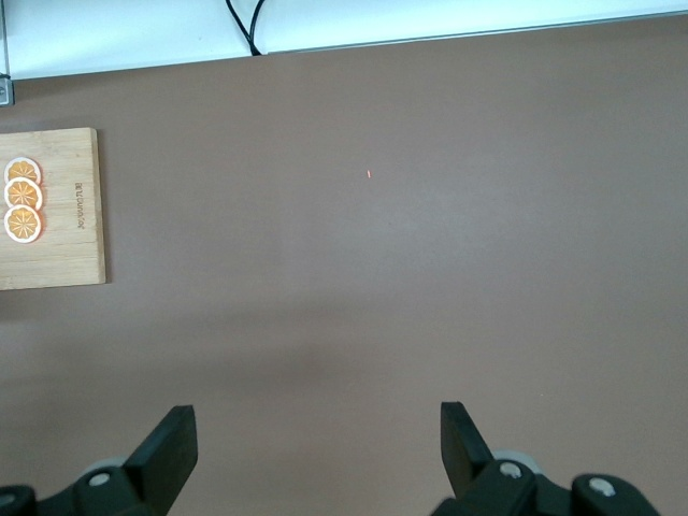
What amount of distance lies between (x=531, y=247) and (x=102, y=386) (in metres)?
0.685

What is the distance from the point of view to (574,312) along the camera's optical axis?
23.79 inches

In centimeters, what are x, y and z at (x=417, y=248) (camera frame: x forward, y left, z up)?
(61.3, -10.4, 1.6)

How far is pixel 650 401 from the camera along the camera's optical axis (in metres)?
0.603

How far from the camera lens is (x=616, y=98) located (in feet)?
1.946

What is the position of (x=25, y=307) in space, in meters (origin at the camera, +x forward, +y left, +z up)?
(0.643, 0.502, -0.075)

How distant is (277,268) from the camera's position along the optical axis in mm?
623

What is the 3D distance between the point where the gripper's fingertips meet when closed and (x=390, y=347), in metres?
0.466

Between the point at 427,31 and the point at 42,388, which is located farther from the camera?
the point at 42,388

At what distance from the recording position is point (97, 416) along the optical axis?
0.643m

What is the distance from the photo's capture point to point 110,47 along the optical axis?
2.056ft

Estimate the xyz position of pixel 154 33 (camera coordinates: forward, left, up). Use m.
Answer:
(0.623, 0.291, 0.342)

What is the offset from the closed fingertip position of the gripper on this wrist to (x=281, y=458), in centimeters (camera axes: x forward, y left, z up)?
(46.7, 8.9, -24.3)

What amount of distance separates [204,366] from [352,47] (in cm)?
52.5

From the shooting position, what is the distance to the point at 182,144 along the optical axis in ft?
2.050

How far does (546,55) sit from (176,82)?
0.547m

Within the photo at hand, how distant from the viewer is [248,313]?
0.627 m

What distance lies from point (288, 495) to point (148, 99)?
2.096 ft

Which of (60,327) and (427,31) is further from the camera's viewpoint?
(60,327)

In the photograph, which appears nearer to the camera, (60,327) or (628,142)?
(628,142)

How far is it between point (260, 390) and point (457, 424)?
1.794 ft

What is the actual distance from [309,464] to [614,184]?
0.613 meters

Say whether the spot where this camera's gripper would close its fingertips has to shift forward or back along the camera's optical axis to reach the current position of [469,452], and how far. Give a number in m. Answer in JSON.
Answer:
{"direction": "back", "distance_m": 0.049}

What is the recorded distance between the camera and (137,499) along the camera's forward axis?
92 mm

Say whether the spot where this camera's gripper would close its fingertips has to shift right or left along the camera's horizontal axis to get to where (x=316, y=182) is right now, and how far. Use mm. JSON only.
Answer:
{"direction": "left", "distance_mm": 34}
